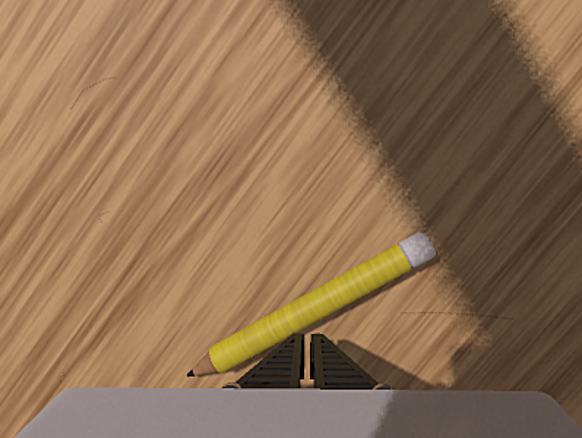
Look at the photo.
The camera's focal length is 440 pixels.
Camera distance of the marker seen at x=316, y=305?
Answer:
The camera is 169 mm from the marker seen at x=316, y=305.
Looking at this photo, what's the depth of the point at x=145, y=214?
Answer:
The depth is 176 mm.
What's the range from the camera to the point at x=103, y=8?
Answer:
162 mm.
How far is the marker seen at x=316, y=305 to the point at x=145, y=214?
Answer:
It's about 75 mm.
How far back from the lens is the point at x=195, y=15?
Answer:
About 161 mm.
Depth of the point at x=250, y=135 from the viewer?
Answer:
Close to 168 mm.
